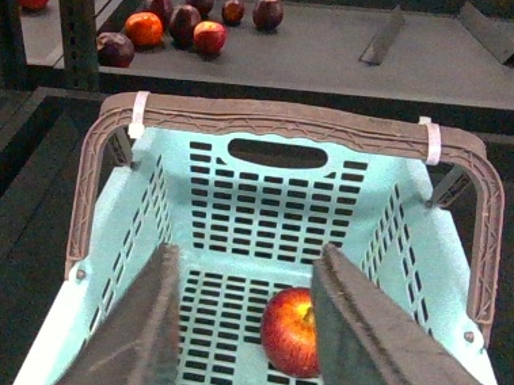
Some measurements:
1. Estimate the oval fruit near column 143, row 25's real width, not how big it looks in the image.
Options: 2.0 cm | 8.4 cm | 16.9 cm | 4.1 cm
8.4 cm
2. Estimate how far from the lens the oval fruit near column 143, row 25 is.
Options: 122.9 cm | 180.8 cm | 83.6 cm
122.9 cm
3. Please report the distance between the lens and the basket near column 251, row 224.
Options: 24.8 cm | 63.4 cm | 39.7 cm | 101.3 cm
63.4 cm
